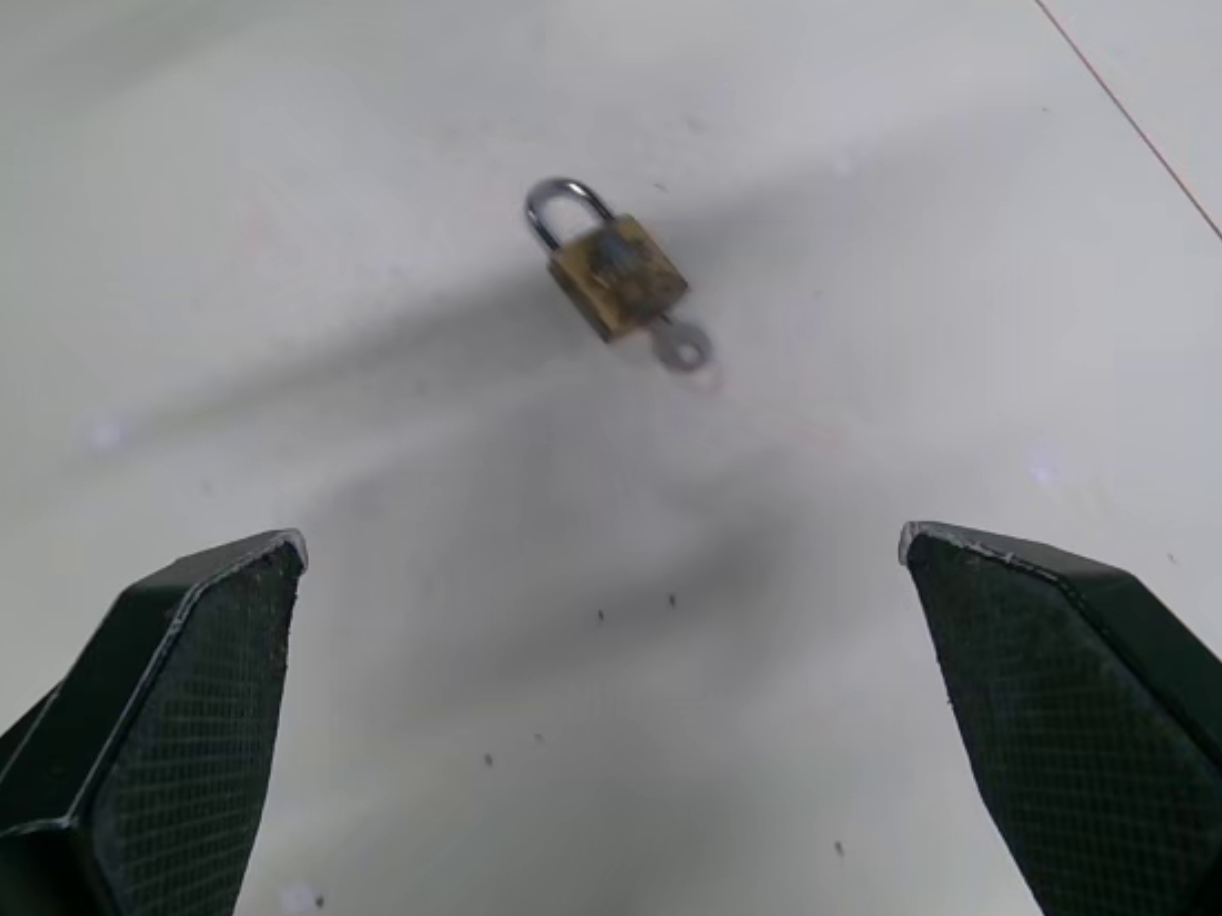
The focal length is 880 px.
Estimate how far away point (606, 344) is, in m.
0.195
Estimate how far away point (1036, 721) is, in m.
0.077
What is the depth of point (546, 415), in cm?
18.7
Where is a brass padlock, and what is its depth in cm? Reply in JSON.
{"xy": [617, 276], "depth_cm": 19.0}
